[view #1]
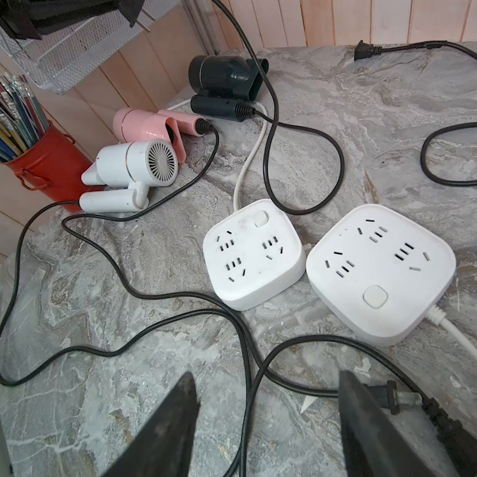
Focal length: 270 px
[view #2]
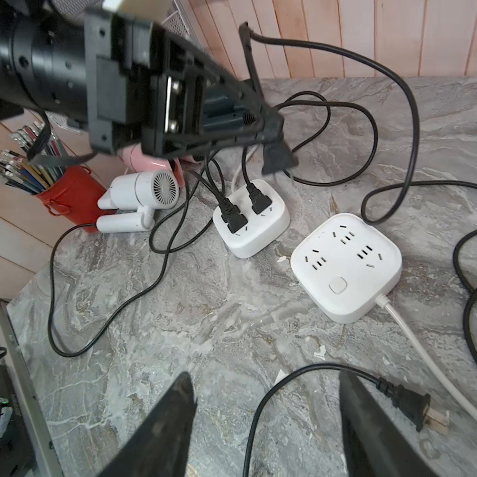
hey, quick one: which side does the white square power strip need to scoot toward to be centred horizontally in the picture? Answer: Left
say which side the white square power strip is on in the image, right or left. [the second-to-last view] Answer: Right
